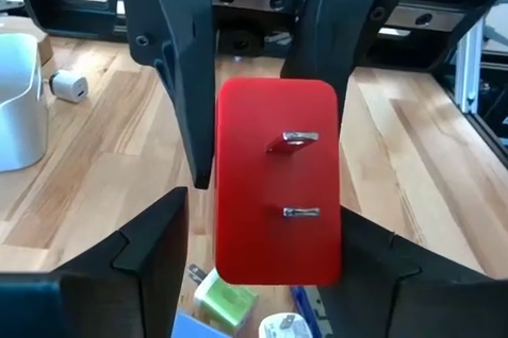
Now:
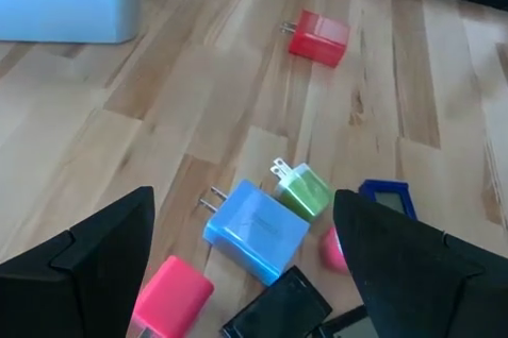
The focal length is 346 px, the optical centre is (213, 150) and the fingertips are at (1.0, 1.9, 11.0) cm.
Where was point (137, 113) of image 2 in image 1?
[42, 242]
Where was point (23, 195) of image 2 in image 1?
out of view
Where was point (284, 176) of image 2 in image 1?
[199, 285]
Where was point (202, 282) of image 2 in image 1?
out of view
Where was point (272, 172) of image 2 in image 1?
[192, 280]
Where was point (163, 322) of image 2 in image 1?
out of view
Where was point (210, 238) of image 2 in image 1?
out of view
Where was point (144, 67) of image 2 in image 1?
[51, 189]
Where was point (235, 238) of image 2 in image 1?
out of view
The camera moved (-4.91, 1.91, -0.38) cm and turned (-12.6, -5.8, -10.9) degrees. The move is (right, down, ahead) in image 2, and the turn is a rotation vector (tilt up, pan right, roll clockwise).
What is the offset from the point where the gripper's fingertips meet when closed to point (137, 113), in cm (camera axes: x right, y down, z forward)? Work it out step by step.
Same point in image 1: (42, 242)
Lens distortion: small
Corrected for the turn = (42, 242) rotated by (12.6, 5.8, 10.9) degrees = (81, 134)
Shift in x = 81 − 137 = -56 px
Pixels from centre = 81 − 213 = -132 px
Depth = (focal length × move right − pixels from centre × move ahead) ÷ shift = (346 × (-4.91) − (-132) × (-0.38)) ÷ (-56) = (-1698.86 − 50.16) ÷ (-56) = -1749.02 ÷ (-56) = 31.2 cm
Right of the camera = (x − centre x) × depth ÷ focal length = (137 − 213) × 31.2 ÷ 346 = -6.9 cm
Down from the camera = (y − centre y) × depth ÷ focal length = (113 − 150) × 31.2 ÷ 346 = -3.3 cm
From the fingertips = (right, down, depth) − fingertips = (-6.9, -3.3, 31.2) − (1.0, 1.9, 11.0) = (-7.9, -5.2, 20.2) cm
Would the fingertips close on that exact spot? no
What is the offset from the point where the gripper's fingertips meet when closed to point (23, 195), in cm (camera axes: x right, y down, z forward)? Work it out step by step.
Same point in image 1: out of view, so can't triangulate
Depth ≈ 24.6 cm
Right of the camera = (x − centre x) × depth ÷ focal length = (23 − 213) × 24.6 ÷ 346 = -13.5 cm
Down from the camera = (y − centre y) × depth ÷ focal length = (195 − 150) × 24.6 ÷ 346 = 3.2 cm
From the fingertips = (right, down, depth) − fingertips = (-13.5, 3.2, 24.6) − (1.0, 1.9, 11.0) = (-14.5, 1.3, 13.6) cm
Would the fingertips close on that exact spot? no
